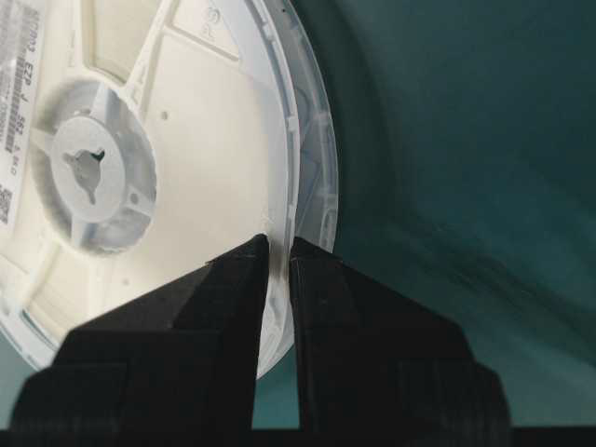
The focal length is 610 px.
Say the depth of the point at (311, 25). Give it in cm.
16.3 cm.
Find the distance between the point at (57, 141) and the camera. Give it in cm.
21.1 cm.
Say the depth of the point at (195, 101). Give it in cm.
18.7 cm.
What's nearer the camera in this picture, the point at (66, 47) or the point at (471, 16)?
The point at (471, 16).
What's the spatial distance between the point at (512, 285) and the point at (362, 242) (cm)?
4.3 cm.
